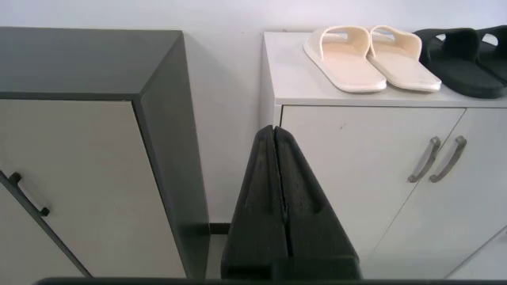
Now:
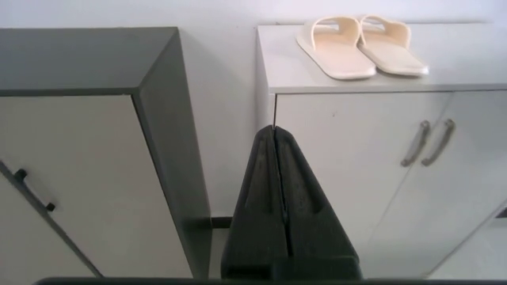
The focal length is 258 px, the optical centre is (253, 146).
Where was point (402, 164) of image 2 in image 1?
[409, 179]
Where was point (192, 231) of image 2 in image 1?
[190, 238]
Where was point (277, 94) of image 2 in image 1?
[284, 105]
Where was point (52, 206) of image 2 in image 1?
[47, 211]
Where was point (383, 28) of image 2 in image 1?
[393, 39]
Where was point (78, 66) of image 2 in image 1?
[79, 68]
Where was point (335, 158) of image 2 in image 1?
[340, 172]
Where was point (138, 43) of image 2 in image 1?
[141, 46]
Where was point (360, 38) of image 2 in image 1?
[369, 49]
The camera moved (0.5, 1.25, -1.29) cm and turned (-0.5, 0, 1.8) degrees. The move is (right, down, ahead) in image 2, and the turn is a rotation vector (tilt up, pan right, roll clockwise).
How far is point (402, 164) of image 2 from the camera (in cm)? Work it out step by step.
Same point in image 1: (409, 179)
Lens distortion: small
Corrected for the turn = (409, 179) rotated by (0.5, 0, -1.8) degrees = (410, 172)
Disparity in x = 410 - 402 = 8 px, too small to triangulate
Depth ≈ 41.7 cm
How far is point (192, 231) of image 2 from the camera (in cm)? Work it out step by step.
Same point in image 1: (190, 238)
Lens distortion: small
Corrected for the turn = (190, 238) rotated by (0.5, 0, -1.8) degrees = (193, 237)
Disparity in y = 237 - 231 = 6 px, too small to triangulate
Depth ≈ 66.3 cm
